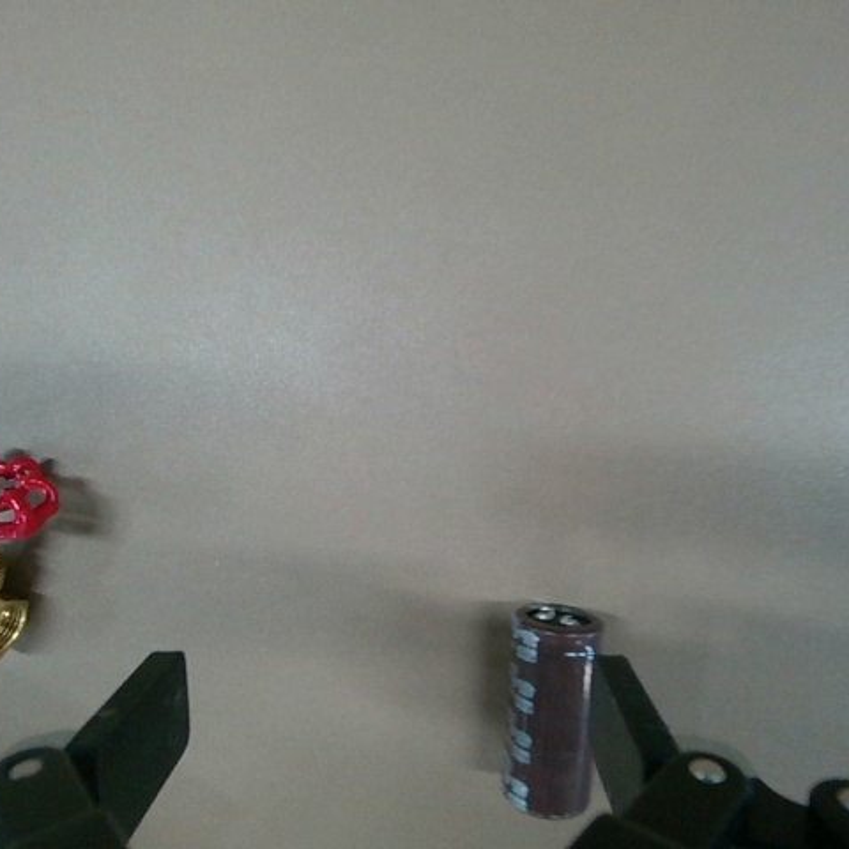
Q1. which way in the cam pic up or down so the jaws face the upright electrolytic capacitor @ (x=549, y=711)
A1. Down.

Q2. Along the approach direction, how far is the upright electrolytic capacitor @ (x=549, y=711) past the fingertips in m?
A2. 0.048 m.

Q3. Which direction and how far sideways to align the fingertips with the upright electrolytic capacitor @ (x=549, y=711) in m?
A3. Right by 0.047 m.

